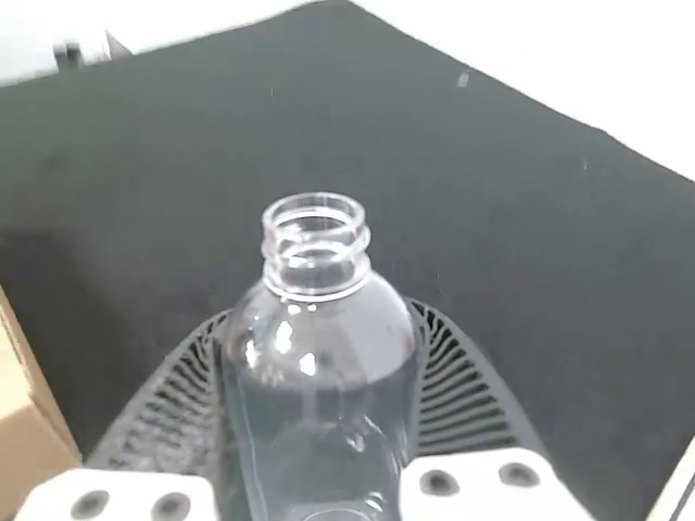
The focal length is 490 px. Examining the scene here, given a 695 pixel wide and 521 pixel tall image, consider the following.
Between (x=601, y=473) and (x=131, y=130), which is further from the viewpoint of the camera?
(x=131, y=130)

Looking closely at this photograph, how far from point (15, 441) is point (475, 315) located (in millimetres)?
183

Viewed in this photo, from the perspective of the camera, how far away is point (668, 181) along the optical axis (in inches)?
12.24

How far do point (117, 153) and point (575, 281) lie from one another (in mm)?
277

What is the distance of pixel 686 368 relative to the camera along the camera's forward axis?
0.218m

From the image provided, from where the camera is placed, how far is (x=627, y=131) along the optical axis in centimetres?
36.5

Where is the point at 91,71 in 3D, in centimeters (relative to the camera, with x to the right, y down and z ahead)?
(-19.6, -14.4, 38.9)

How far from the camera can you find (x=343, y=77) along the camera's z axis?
0.392m

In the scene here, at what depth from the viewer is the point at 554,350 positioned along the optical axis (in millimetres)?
222

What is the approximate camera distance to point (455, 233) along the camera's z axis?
0.270 metres

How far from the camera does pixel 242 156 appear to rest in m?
0.313

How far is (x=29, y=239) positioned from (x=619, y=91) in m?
0.393

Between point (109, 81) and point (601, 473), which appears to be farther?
point (109, 81)

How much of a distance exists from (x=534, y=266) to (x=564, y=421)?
0.275 feet

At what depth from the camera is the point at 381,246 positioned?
26.2cm

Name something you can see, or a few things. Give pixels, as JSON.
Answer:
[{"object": "smooth clear bottle", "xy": [316, 370]}]

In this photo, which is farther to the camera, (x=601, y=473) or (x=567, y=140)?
(x=567, y=140)

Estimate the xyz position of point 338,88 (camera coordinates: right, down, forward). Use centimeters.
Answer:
(-0.2, -12.8, 38.0)
